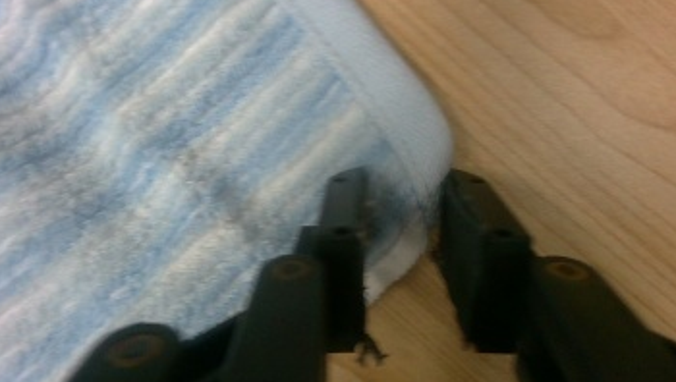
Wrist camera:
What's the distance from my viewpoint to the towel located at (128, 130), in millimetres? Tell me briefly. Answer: Close to 112 millimeters.
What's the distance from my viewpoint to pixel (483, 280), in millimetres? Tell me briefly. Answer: Close to 71 millimeters.
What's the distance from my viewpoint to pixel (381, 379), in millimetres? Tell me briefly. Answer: Close to 118 millimeters.
